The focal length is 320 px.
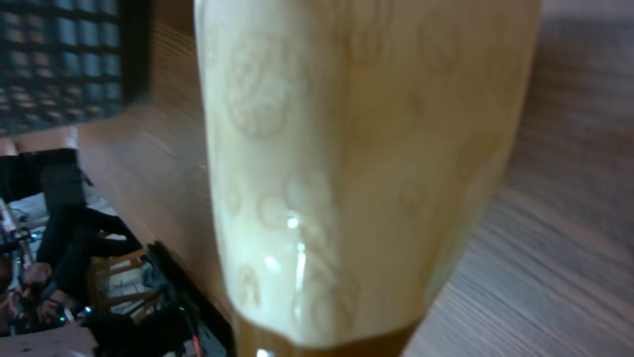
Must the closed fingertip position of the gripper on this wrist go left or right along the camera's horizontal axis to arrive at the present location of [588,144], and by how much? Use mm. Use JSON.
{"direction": "right", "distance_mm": 148}

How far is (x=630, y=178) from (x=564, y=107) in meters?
0.047

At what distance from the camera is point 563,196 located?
183 mm

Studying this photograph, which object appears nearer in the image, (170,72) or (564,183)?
(564,183)

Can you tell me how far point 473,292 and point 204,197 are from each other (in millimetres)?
362

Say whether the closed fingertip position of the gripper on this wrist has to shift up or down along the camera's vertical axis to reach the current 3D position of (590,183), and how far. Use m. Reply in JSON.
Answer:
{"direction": "up", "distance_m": 0.031}

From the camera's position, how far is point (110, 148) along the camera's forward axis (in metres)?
0.689

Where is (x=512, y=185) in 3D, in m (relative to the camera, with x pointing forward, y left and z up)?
(0.198, -0.123, -0.005)

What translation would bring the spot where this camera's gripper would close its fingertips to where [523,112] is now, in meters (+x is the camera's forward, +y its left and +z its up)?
(0.093, -0.124, 0.073)

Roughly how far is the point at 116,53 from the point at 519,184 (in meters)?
0.454

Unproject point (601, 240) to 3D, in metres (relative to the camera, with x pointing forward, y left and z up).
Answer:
(0.175, -0.158, -0.035)

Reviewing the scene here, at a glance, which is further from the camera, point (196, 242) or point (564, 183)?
point (196, 242)

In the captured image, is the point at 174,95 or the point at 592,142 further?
the point at 174,95

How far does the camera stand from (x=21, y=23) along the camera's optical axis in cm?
31.5

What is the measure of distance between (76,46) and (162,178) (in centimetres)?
23.6

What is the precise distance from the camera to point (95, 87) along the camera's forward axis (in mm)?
403

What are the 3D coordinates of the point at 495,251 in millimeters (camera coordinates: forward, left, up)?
(212, -121, -49)

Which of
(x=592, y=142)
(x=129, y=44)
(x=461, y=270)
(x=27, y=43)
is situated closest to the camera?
(x=592, y=142)

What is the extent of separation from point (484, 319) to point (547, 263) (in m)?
0.158

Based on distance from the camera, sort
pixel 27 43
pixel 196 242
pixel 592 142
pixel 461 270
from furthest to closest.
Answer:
pixel 196 242
pixel 27 43
pixel 461 270
pixel 592 142

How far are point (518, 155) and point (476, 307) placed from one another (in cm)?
14.9

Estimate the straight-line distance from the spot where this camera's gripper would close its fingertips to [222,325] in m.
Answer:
0.455

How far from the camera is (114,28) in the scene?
38.1 cm

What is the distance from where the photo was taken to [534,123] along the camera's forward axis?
18.5 centimetres

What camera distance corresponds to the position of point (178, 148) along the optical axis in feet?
1.588

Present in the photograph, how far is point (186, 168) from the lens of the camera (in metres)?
0.479

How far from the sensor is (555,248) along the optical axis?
7.48 inches
